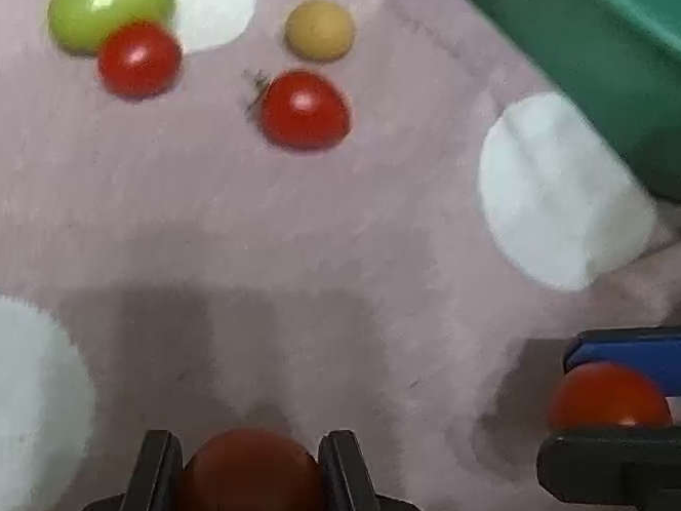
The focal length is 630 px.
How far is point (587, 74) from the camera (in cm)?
20.5
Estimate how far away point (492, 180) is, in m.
0.204
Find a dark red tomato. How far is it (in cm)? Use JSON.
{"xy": [596, 392], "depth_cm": 12.4}
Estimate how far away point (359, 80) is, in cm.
24.0
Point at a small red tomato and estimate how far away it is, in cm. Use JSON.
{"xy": [141, 59], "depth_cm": 21.0}
